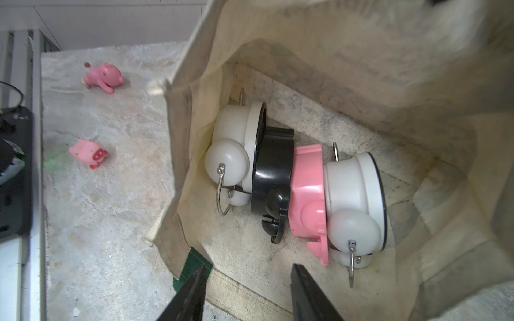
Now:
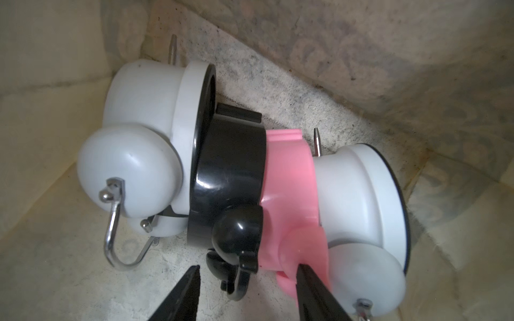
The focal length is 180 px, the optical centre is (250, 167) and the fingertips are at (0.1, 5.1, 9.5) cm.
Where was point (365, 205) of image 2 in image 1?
[358, 191]
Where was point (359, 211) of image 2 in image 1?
[355, 194]
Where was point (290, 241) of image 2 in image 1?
[306, 209]
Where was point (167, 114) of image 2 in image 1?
[242, 134]
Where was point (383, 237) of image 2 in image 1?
[368, 208]
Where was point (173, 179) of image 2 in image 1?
[245, 166]
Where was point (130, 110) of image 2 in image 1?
[225, 132]
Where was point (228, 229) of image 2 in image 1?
[273, 198]
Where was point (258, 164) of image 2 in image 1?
[288, 165]
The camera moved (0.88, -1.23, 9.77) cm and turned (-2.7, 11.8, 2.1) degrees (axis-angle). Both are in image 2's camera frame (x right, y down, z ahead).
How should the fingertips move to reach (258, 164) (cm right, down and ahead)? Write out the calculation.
Match in image 1: (288, 165)
Lens distortion: small
Corrected for the turn = (288, 165) rotated by (2.7, -11.8, -2.1) degrees = (250, 156)
Shift in x = 250 - 258 = -8 px, too small to triangulate
Depth: about 10.7 cm
Right of the camera = (x - centre x) * depth / focal length = (258 - 250) * 10.7 / 180 = 0.5 cm
Down from the camera = (y - centre y) * depth / focal length = (164 - 167) * 10.7 / 180 = -0.2 cm
Offset = (right, down, depth) - fingertips = (0.5, -0.2, 10.7) - (0.1, 5.1, 9.5) = (0.4, -5.3, 1.2) cm
Would the fingertips close on that exact spot? no
